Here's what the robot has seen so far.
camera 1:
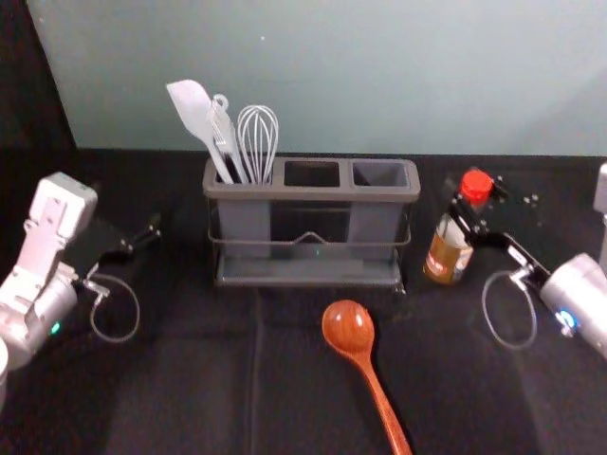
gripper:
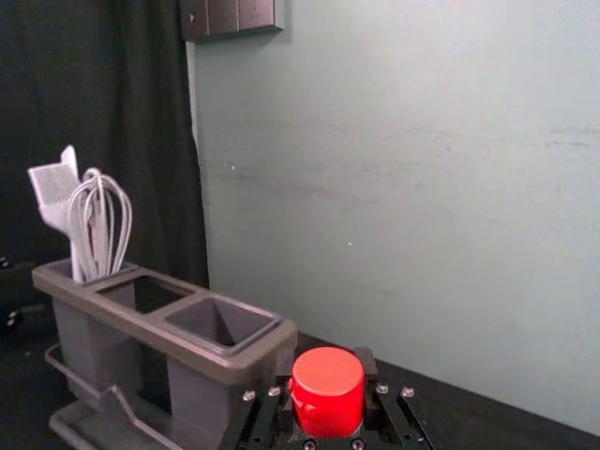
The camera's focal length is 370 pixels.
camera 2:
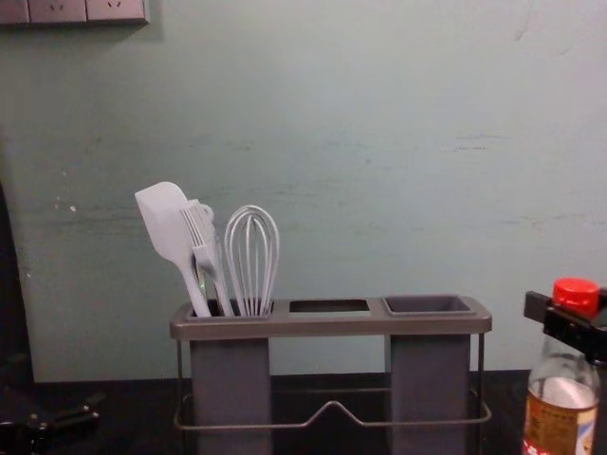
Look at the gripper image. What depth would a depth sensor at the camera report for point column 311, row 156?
About 78.8 cm.
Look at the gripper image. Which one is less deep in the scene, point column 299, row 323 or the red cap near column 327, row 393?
The red cap near column 327, row 393.
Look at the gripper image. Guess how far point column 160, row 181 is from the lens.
About 92.6 cm.
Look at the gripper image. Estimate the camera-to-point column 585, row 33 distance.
About 51.6 cm.
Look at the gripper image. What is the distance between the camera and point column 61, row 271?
About 31.4 cm.
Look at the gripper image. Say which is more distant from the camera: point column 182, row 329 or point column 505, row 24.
Point column 505, row 24.
